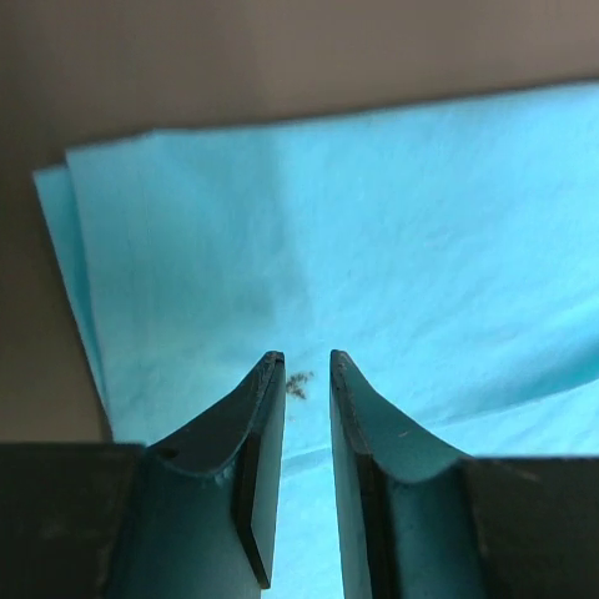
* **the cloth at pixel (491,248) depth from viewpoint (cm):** 18.9
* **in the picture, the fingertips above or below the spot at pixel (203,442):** above
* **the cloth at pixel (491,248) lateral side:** right
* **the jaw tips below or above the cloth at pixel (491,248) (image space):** below
